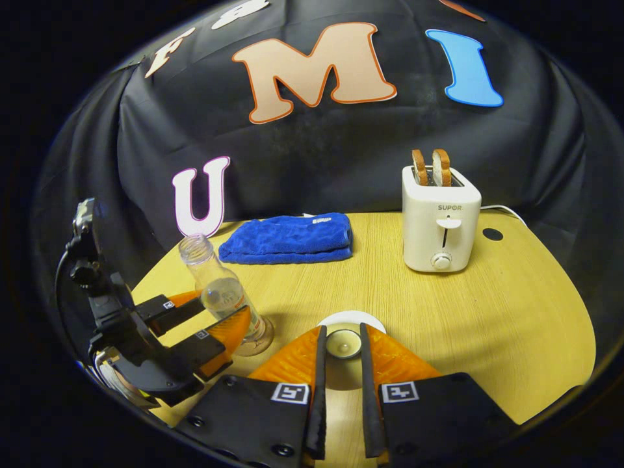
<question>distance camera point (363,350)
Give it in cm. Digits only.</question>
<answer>10.1</answer>
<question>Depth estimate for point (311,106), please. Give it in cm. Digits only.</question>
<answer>43.5</answer>
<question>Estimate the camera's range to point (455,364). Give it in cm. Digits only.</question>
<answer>16.2</answer>
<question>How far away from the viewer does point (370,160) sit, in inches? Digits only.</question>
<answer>19.5</answer>
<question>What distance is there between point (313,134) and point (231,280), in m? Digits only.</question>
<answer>0.455</answer>
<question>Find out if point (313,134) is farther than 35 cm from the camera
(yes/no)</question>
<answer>yes</answer>
